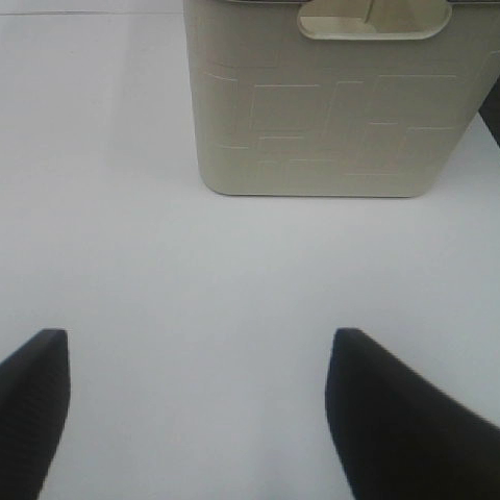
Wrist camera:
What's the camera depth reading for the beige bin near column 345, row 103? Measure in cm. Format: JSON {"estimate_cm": 37.5}
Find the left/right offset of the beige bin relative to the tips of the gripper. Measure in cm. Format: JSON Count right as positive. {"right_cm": 11.1}
